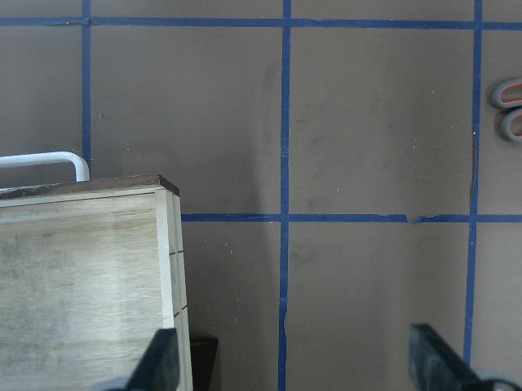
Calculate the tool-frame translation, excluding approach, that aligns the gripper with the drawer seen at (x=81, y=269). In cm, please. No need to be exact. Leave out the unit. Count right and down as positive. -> -19, 4
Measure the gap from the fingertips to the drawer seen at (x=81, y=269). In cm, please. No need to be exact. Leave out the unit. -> 27
